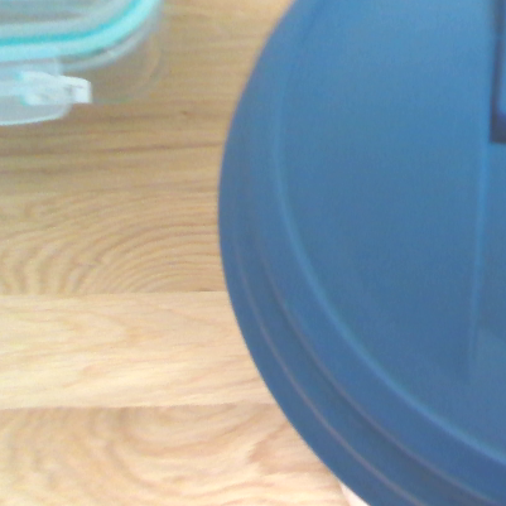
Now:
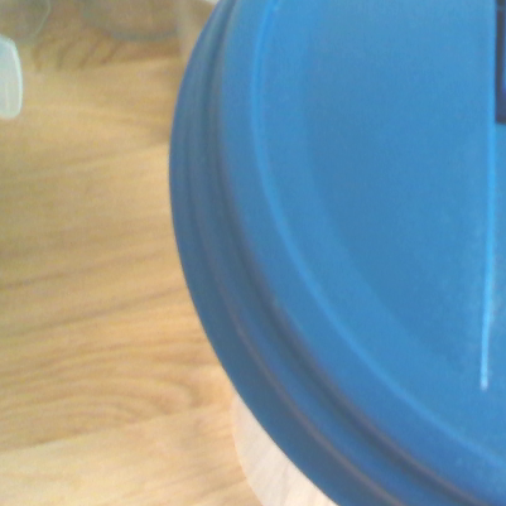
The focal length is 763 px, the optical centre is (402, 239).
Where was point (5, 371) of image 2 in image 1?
[187, 219]
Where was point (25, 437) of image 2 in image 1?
[195, 279]
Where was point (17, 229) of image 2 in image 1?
[213, 91]
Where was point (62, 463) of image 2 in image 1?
[221, 308]
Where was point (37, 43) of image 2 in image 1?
out of view
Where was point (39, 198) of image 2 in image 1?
[236, 65]
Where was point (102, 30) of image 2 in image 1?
out of view
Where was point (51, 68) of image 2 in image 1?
out of view
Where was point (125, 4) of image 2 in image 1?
out of view
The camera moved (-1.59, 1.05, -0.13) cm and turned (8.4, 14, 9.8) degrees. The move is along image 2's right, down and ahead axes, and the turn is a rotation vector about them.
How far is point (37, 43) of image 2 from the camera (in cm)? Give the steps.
In image 1: out of view, so can't triangulate
Estimated depth ≈ 44.8 cm
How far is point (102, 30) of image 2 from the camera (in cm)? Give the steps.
In image 1: out of view, so can't triangulate
Estimated depth ≈ 46.0 cm
